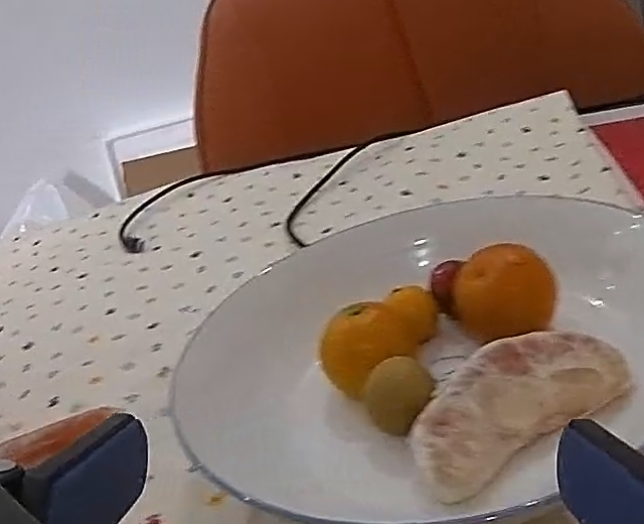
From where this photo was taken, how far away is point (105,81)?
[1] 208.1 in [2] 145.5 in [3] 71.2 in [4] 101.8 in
3
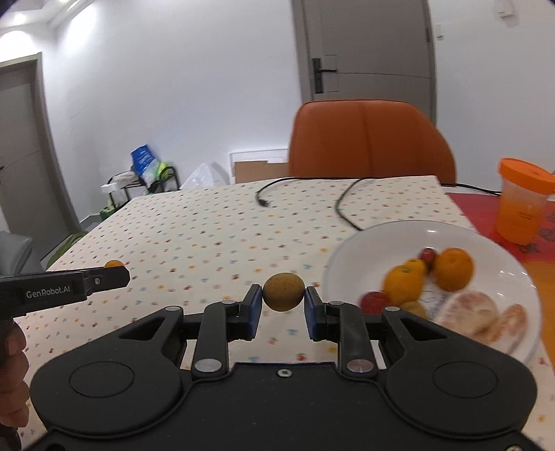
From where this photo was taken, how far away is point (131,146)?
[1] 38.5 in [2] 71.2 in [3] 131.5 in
2
